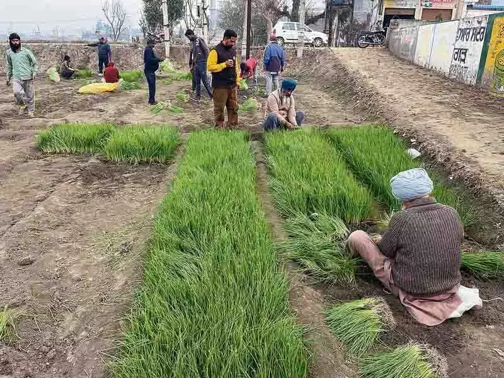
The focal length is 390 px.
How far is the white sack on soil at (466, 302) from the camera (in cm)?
212.9
